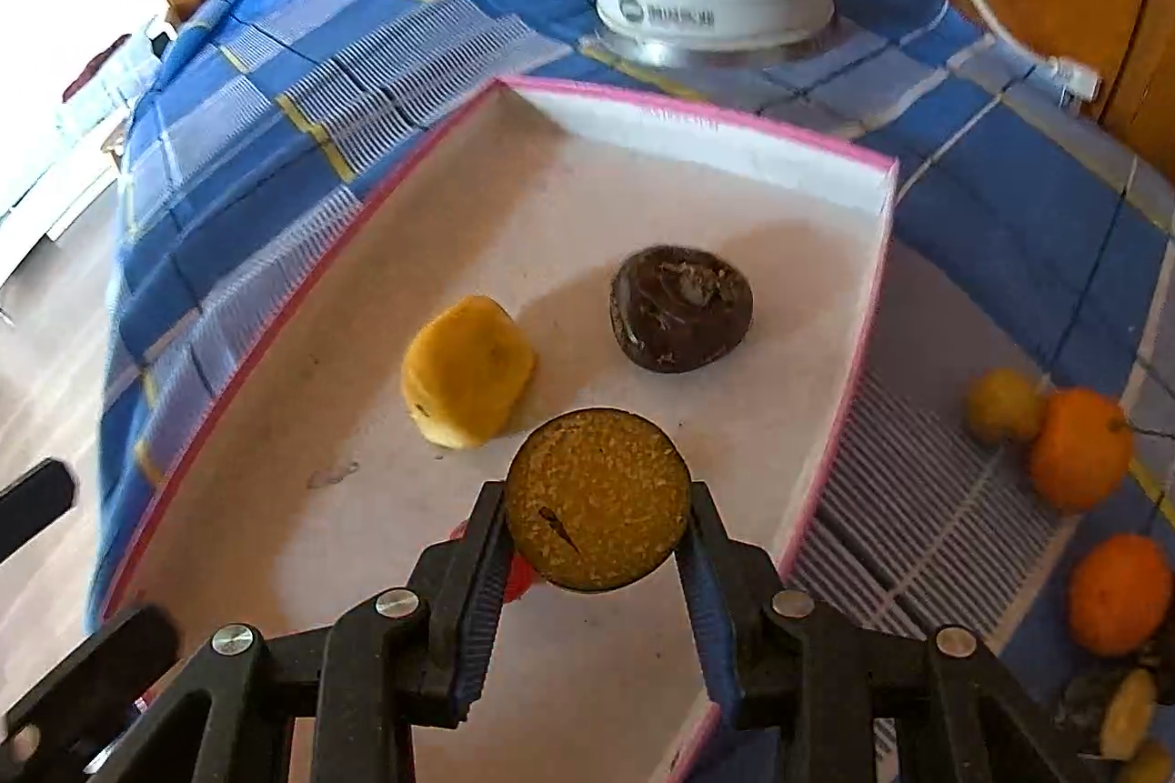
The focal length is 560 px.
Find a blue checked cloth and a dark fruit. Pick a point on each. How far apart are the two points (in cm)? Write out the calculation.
Blue checked cloth: at (1041, 252), depth ≈ 18.4 cm
Dark fruit: at (677, 301), depth ≈ 16.7 cm
Gap across the image ≈ 17.3 cm
Depth gap = 18.4 − 16.7 = 1.7 cm
Total distance = √(gap across the image² + depth gap²) = √(17.3² + 1.7²) = 17.4 cm
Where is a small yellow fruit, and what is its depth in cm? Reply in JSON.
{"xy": [1001, 408], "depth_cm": 14.0}
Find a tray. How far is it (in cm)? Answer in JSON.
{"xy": [304, 498], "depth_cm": 17.6}
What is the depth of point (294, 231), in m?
0.259
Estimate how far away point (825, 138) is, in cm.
18.8
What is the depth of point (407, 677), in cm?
6.5
